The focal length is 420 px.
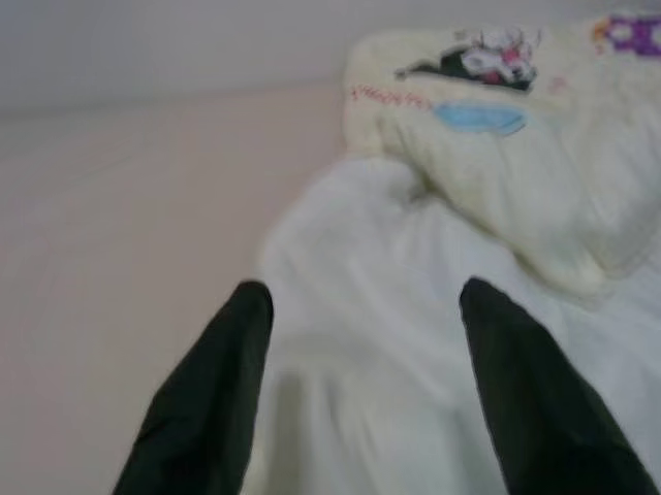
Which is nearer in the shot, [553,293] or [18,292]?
[553,293]

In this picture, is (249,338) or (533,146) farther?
(533,146)

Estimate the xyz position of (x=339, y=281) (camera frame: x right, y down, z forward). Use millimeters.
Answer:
(3, 20, 239)

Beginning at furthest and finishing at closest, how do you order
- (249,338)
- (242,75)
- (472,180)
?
(242,75), (472,180), (249,338)

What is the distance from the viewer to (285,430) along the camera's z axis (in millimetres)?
159

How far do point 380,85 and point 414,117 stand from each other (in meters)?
0.356

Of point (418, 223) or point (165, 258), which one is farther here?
point (165, 258)

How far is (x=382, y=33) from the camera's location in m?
0.788

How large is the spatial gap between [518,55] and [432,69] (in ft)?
0.439

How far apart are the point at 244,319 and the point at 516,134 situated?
0.881ft

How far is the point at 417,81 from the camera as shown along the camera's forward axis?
0.633m

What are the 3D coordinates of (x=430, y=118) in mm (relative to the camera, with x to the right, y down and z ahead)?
(72, -96, 318)

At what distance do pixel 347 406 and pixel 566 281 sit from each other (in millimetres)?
152

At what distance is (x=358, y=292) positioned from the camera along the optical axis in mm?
237

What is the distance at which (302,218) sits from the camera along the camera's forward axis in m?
0.269

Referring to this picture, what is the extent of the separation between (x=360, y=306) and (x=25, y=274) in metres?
0.402

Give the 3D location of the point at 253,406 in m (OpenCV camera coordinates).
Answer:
(-0.016, 0.031, 0.082)

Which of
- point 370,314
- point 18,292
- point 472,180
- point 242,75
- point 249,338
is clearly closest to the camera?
point 249,338

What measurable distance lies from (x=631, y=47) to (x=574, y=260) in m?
0.566

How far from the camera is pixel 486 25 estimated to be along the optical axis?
718 mm

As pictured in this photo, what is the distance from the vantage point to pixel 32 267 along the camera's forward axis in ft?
1.481

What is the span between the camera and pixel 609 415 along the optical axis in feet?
0.216

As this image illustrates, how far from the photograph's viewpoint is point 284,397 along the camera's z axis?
0.168 m
